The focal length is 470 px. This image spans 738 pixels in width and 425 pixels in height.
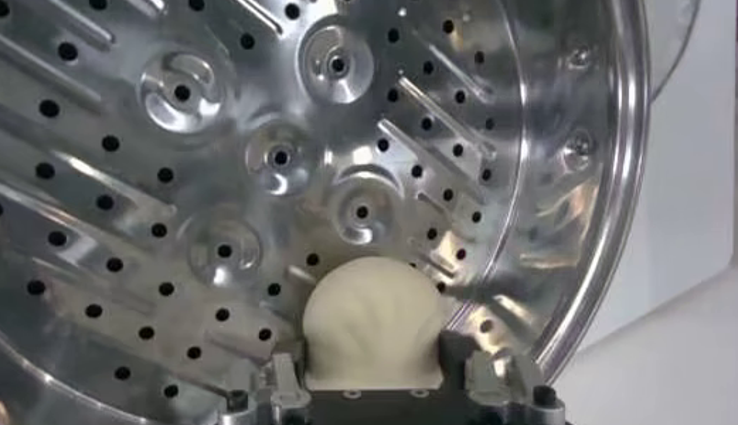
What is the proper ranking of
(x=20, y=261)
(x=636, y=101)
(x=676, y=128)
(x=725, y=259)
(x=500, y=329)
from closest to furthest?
(x=20, y=261)
(x=636, y=101)
(x=500, y=329)
(x=676, y=128)
(x=725, y=259)

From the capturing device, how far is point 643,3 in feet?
0.664

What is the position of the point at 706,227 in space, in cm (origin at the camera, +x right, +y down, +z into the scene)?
(43.1, 1.9, 60.6)

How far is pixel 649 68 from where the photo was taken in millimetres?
209

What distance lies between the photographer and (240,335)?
0.231m

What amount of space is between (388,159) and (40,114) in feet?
0.508

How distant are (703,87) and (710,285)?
262 millimetres

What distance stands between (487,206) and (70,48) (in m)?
0.215

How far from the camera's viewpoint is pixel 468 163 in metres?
0.264

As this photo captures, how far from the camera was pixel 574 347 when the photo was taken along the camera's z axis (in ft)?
0.793

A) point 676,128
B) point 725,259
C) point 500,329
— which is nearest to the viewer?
point 500,329

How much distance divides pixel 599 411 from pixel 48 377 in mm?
497

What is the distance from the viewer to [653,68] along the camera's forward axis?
0.515 meters

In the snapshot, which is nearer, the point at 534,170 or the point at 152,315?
the point at 152,315

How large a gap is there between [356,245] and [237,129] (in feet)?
0.274

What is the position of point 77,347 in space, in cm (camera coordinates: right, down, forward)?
(-13.2, 6.1, 20.2)

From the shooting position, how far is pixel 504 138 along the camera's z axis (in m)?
0.269

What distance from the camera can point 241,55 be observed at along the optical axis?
8.20 inches

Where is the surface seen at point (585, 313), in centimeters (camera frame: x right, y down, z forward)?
(10.6, 5.0, 22.8)

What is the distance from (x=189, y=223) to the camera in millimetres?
213

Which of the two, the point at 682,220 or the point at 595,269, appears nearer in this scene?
the point at 595,269

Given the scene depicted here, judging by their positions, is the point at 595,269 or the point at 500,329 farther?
the point at 500,329

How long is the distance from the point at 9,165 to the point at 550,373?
271mm
